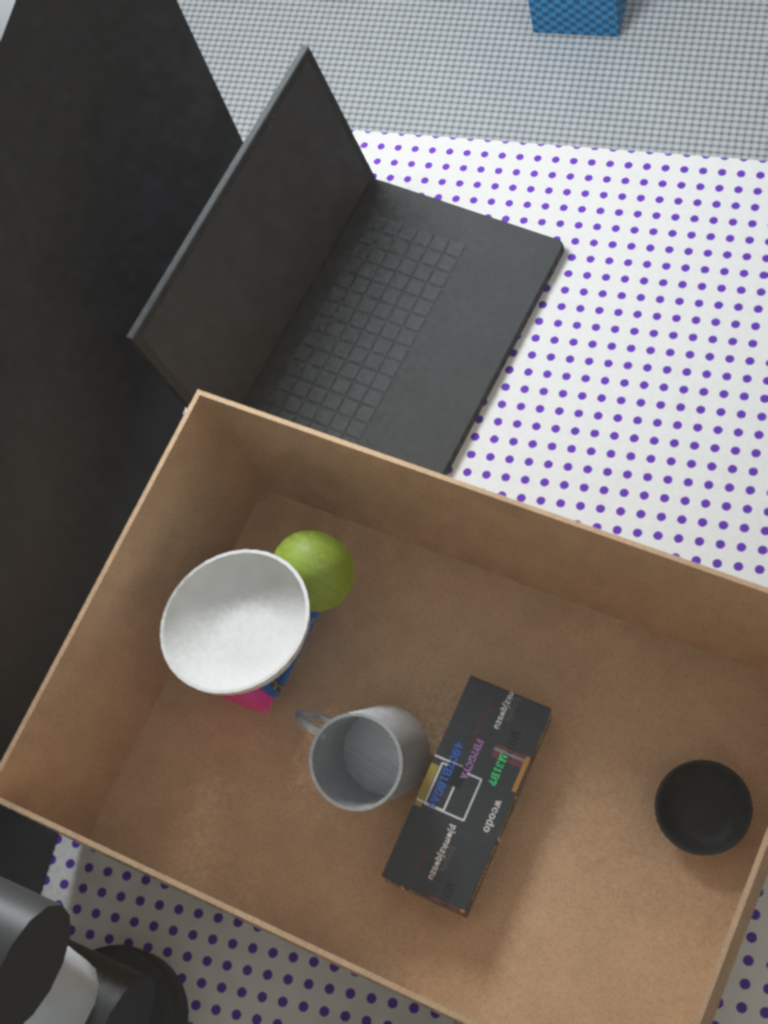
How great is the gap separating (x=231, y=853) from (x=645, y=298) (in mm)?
693

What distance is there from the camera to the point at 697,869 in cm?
137.9

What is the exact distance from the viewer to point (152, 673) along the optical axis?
151.2cm

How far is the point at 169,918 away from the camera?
4.785ft

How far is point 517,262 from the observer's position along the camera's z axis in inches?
64.57

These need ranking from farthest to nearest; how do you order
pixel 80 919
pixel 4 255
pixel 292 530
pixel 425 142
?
1. pixel 425 142
2. pixel 292 530
3. pixel 80 919
4. pixel 4 255

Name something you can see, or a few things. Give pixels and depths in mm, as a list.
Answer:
- mug (365, 755): 1462 mm
- box (468, 796): 1403 mm

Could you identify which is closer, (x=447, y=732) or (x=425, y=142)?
(x=447, y=732)

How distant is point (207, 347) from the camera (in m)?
1.549

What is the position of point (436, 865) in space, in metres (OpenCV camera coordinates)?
(0.046, 0.313, 1.385)

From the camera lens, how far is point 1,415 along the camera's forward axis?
1401 millimetres

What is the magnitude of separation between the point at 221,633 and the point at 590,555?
34.1cm

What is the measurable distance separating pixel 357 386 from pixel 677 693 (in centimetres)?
45.7

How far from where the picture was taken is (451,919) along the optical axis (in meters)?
1.404

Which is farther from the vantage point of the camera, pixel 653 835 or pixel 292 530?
pixel 292 530

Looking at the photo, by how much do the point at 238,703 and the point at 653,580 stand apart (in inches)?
16.83

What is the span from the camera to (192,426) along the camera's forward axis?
1419 millimetres

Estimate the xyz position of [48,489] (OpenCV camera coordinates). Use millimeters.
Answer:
(-323, -22, 1505)
